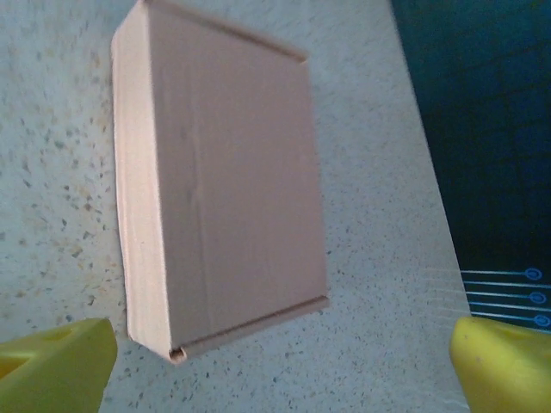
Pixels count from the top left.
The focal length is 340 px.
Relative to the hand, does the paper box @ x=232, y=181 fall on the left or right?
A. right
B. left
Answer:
B
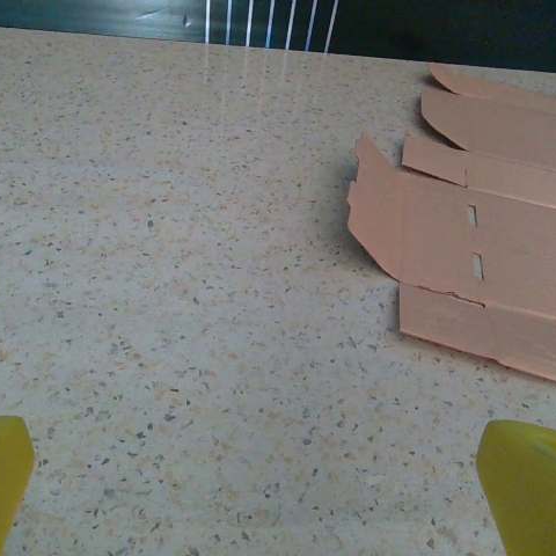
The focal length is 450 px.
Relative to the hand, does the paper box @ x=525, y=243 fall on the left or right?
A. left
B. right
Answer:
B
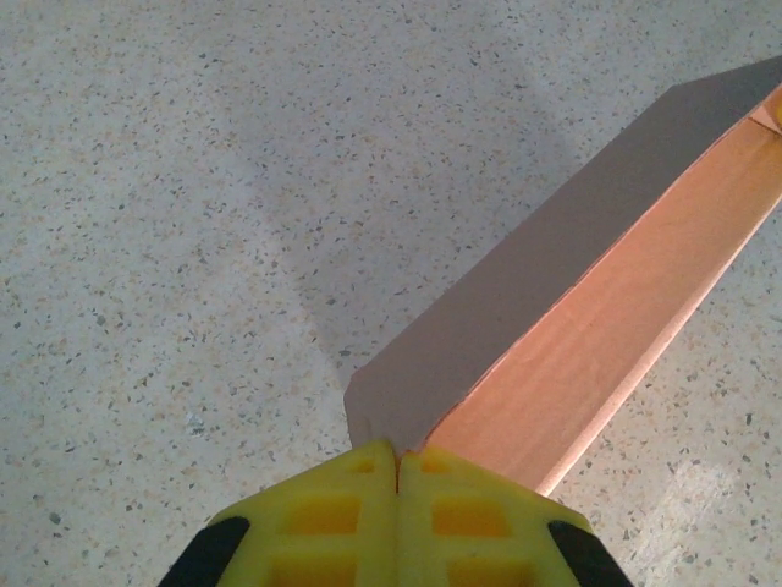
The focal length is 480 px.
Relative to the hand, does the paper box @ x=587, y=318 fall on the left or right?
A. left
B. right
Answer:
B
